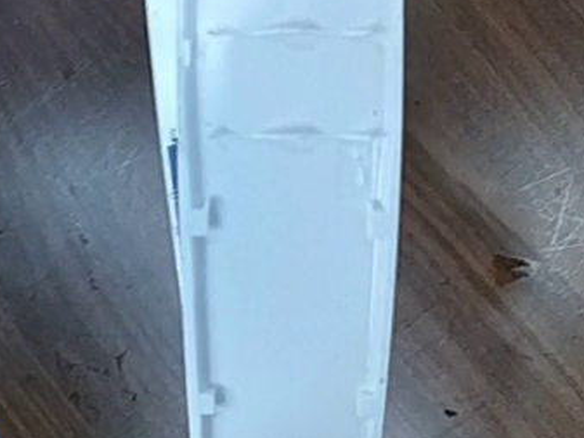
Quick sanity check: the spot at [110, 80] more than 50cm out from the camera?
(a) No
(b) Yes
-> a
Identify whichever of the spot at [148, 151] and the spot at [513, 234] lies farther from the camera.
(a) the spot at [513, 234]
(b) the spot at [148, 151]
-> b
Estimate depth: the spot at [231, 397].
(a) 8.3cm
(b) 14.8cm
-> a
Which of the spot at [177, 331] or the spot at [390, 80] is the shorter distance from the camera?
(a) the spot at [390, 80]
(b) the spot at [177, 331]
-> a
the depth at the spot at [269, 303]?
(a) 4.0cm
(b) 8.0cm
-> b
How far are the spot at [513, 234] and the spot at [110, 80] from each other?
(a) 31.7cm
(b) 17.0cm
(c) 9.1cm
-> b
Kindly provide the distance between the spot at [231, 397] and the spot at [269, 303].
(a) 1.6cm
(b) 3.2cm
-> a
